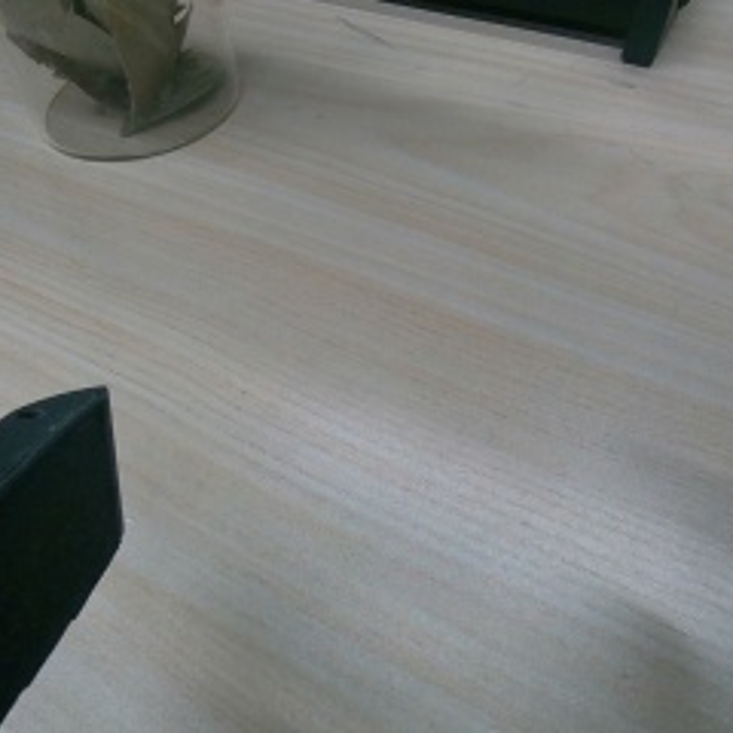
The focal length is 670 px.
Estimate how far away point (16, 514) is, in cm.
6.4
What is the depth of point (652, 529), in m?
0.118
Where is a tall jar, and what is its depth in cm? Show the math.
Pixel: (123, 65)
Edge pixels: (19, 79), (236, 79)
Span in the image = 236 - 19 = 217 px
Real span ≈ 6.2 cm
Distance from the camera = focal length × real span / span in the image = 670 × 6.2 / 217 = 19.1 cm
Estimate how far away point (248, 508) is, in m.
0.124
